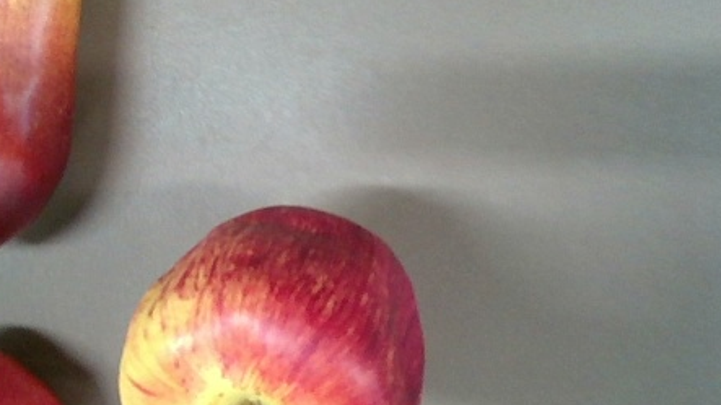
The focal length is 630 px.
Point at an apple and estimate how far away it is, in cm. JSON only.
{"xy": [274, 357], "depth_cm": 12.3}
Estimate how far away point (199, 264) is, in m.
0.133
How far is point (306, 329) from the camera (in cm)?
12.3
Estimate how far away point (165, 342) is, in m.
0.127
